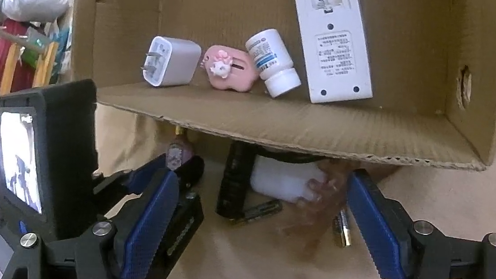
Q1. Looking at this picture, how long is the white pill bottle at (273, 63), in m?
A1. around 0.048 m

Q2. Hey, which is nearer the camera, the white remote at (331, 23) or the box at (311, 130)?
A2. The closer one is the box.

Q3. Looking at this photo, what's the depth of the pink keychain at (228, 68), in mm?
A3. 218 mm, roughly.

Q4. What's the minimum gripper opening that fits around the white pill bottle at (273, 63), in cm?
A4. roughly 2.6 cm

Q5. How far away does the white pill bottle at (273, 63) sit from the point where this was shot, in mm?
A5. About 193 mm.

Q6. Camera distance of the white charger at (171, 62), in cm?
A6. Roughly 22.1 cm from the viewpoint.

